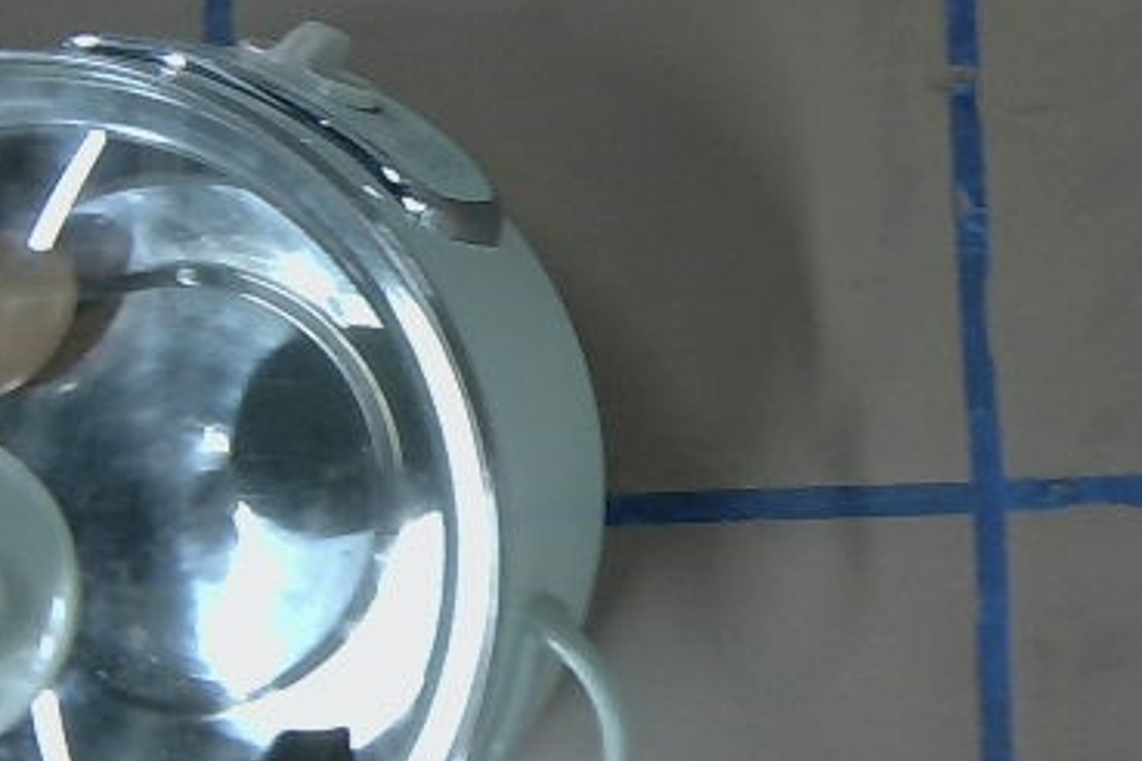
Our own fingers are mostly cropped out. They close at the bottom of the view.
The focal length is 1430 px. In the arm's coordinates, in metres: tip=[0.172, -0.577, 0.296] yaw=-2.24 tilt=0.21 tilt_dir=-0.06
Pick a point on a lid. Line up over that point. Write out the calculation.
Lid: pixel (91, 490)
Spot straight below the gripper: (833, 485)
Error right in the image ≈ -0.218 m
Error up in the image ≈ 0.003 m
Image right, in the arm's axes = (cos(yaw), sin(yaw)) = (cos(-2.24), sin(-2.24)) = (-0.620, -0.784)
Image up, in the arm's axes = (-sin(yaw), cos(yaw)) = (0.784, -0.620)
Move = error right × image right + error up × image up = -0.218 × (-0.620, -0.784) + 0.003 × (0.784, -0.620) = (0.138, 0.169) m
Goal = tip + move = (0.172, -0.577) + (0.138, 0.169) = (0.310, -0.408) m
Length of the move = √(0.138² + 0.169²) = 0.218 m
Lined up before moving (within 0.02 m)? 0.218 ≥ 0.02, so no
